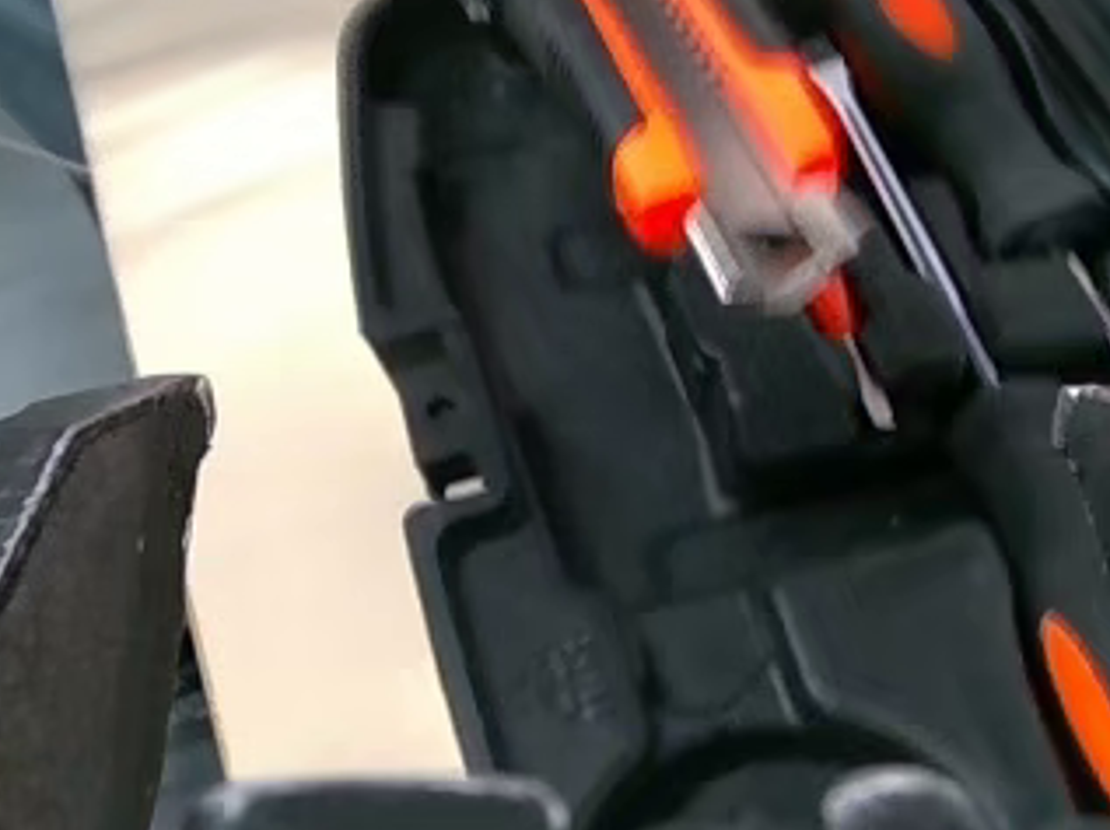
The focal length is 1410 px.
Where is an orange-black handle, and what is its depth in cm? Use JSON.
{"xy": [929, 71], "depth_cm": 26.6}
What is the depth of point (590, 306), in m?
0.261
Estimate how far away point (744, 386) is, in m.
0.227
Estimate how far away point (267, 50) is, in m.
0.331
